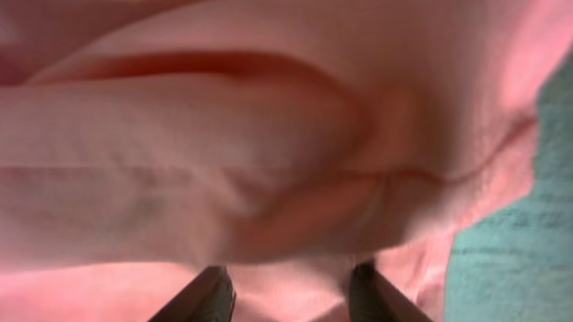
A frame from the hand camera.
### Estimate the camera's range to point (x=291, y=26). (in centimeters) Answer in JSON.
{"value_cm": 6.6}

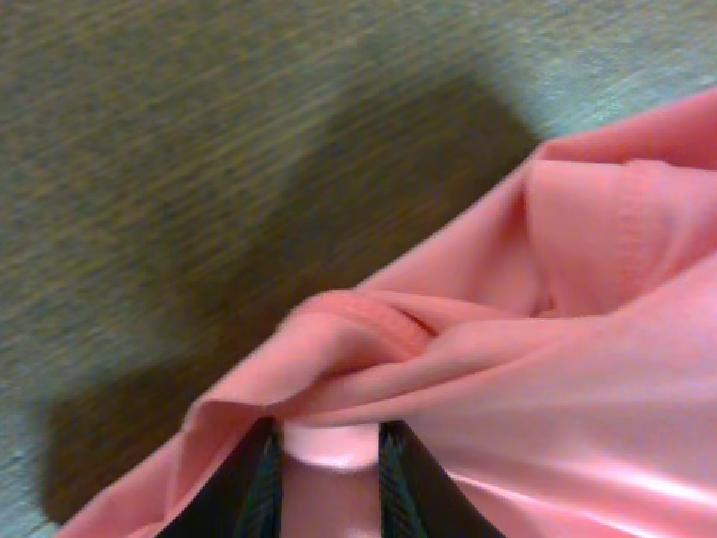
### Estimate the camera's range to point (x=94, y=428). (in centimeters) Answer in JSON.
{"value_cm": 9.4}

